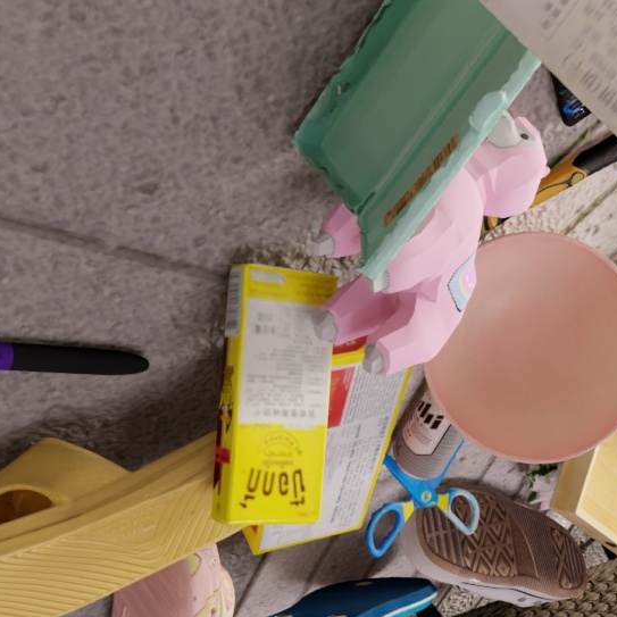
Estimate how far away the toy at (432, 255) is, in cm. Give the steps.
Opposite edges: (520, 116), (366, 370)
Physical span across the view ~ 17.0 cm
Span in pixels = sqrt((520 - 366)**2 + (370 - 116)**2) = 297 px
Focal length ~ 1040 px
Depth = focal length * physical span / span in pixels = 1040 * 17.0 / 297 = 59.5 cm
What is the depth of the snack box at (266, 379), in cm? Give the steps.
Opposite edges: (284, 268), (264, 524)
Physical span across the view ~ 15.0 cm
Span in pixels = sqrt((284 - 264)**2 + (524 - 268)**2) = 257 px
Depth = focal length * physical span / span in pixels = 1040 * 15.0 / 257 = 60.7 cm
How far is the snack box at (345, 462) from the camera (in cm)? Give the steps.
Opposite edges: (362, 339), (256, 554)
Physical span across the view ~ 16.8 cm
Span in pixels = sqrt((362 - 256)**2 + (554 - 339)**2) = 240 px
Depth = focal length * physical span / span in pixels = 1040 * 16.8 / 240 = 72.8 cm
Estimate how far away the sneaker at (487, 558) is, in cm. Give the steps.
Opposite edges: (409, 518), (587, 577)
Physical span across the view ~ 17.5 cm
Span in pixels = sqrt((587 - 409)**2 + (577 - 518)**2) = 188 px
Depth = focal length * physical span / span in pixels = 1040 * 17.5 / 188 = 96.8 cm
